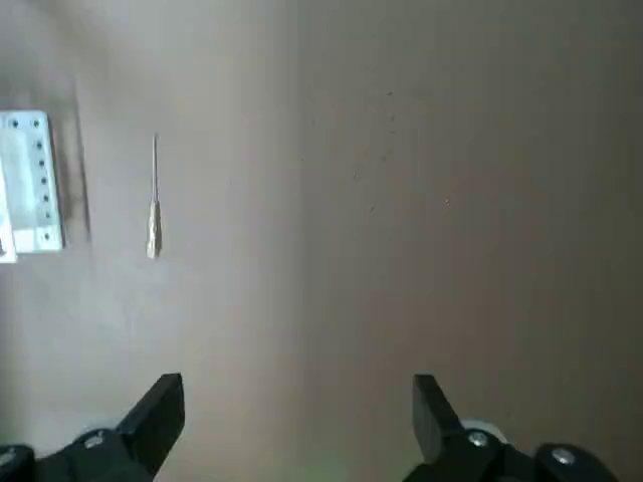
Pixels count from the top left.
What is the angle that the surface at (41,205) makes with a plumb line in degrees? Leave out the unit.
86
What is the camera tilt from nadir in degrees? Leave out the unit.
9
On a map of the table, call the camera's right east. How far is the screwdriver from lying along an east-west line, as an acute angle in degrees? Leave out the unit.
86
